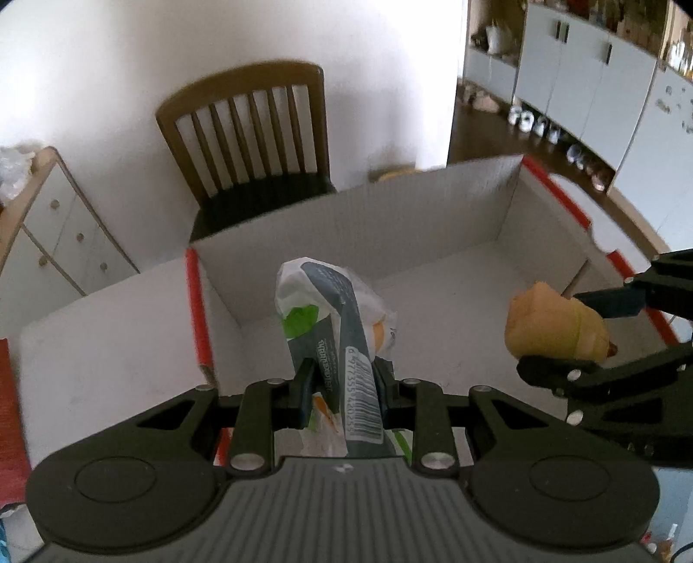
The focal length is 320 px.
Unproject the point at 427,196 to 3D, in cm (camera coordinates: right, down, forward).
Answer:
(6.4, -6.9, 23.4)

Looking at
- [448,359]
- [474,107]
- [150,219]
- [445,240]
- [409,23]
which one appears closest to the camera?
[448,359]

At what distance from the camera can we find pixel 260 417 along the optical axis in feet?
0.26

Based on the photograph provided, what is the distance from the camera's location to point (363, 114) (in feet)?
3.05

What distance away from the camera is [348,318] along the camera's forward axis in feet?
0.39

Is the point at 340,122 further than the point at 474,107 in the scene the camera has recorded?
No

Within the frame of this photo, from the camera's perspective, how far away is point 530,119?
1807 millimetres

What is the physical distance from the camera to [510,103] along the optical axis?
192.9 cm

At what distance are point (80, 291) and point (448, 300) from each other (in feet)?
2.78

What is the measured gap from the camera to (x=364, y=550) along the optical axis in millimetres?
37

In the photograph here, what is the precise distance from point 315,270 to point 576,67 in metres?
2.22

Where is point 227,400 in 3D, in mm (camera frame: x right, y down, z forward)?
(-37, 36, 95)

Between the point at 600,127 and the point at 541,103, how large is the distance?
1.683ft

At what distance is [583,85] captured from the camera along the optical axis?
1244mm

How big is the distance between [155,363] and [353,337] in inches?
9.33

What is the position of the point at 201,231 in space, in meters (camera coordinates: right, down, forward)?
(-0.393, -0.158, 0.832)

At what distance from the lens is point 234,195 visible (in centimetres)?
90.5

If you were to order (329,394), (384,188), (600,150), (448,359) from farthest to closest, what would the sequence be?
(600,150), (448,359), (384,188), (329,394)

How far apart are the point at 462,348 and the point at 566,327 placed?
0.12 m

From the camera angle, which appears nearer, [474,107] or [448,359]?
[448,359]

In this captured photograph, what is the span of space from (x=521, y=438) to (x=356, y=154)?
43.42 inches

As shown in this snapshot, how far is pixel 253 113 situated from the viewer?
0.78 metres

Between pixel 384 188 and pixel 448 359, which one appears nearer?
pixel 384 188
